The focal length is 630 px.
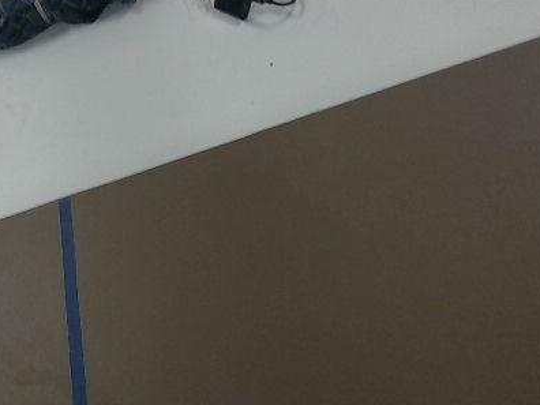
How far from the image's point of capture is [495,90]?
47.8cm

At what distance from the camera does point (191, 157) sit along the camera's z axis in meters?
0.508

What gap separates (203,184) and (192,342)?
12.8 centimetres

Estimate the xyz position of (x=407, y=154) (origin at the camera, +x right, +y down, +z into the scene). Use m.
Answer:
(0.097, -0.034, 0.464)

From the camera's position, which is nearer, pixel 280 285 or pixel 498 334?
pixel 498 334

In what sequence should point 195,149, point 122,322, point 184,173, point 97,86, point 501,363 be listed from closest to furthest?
point 501,363 < point 122,322 < point 184,173 < point 195,149 < point 97,86

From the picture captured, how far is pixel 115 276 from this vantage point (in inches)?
18.10

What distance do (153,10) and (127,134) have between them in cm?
19.4

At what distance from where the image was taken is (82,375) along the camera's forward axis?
422 millimetres

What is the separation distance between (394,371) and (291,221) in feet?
0.418

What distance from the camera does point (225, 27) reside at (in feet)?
2.411

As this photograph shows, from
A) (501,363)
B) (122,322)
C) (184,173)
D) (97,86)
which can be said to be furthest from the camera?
(97,86)

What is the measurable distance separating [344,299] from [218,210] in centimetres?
11.8

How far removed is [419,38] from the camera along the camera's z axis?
0.662 meters

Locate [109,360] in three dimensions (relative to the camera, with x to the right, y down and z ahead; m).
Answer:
(-0.110, 0.109, 0.424)

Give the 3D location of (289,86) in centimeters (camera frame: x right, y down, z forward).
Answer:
(2.0, -11.9, 66.5)

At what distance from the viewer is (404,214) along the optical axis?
439 mm

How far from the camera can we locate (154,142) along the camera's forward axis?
662 millimetres

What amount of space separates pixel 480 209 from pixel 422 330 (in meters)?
0.093

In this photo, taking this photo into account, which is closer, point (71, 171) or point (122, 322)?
point (122, 322)

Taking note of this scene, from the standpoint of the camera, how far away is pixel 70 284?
1.523ft

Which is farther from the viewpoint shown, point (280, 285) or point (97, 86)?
point (97, 86)
